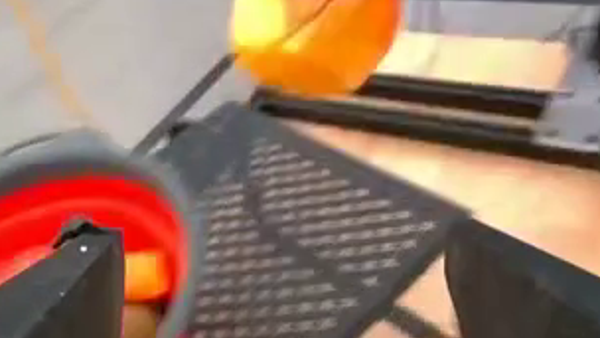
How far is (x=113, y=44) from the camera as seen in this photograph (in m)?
2.926

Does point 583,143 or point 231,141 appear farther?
point 583,143

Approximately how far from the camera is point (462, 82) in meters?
0.681

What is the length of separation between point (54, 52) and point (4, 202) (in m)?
2.931

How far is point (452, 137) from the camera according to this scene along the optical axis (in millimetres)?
608

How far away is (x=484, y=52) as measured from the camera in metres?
0.714

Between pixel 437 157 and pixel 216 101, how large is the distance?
181.6 cm

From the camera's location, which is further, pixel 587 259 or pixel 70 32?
pixel 70 32

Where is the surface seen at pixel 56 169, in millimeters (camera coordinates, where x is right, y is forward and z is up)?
(-137, 346, 0)

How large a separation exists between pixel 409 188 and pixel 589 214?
0.684 feet

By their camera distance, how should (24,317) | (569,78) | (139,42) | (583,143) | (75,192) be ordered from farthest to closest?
(139,42)
(569,78)
(583,143)
(75,192)
(24,317)

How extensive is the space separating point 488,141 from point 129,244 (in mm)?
366

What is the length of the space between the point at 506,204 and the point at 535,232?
3.6 cm

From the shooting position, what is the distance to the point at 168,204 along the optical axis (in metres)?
0.310

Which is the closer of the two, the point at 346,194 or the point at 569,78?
the point at 346,194

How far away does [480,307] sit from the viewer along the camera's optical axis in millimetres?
99

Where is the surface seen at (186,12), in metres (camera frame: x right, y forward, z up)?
(-0.551, 3.009, 0.754)

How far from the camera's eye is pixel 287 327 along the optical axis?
1.086 ft

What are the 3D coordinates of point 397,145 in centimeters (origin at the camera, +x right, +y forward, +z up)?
(9.1, 62.9, 2.4)

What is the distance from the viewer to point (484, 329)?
98mm

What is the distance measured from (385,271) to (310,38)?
25.2cm

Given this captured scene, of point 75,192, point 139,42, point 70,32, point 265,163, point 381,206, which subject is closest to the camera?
point 75,192

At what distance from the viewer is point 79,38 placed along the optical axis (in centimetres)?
306.8
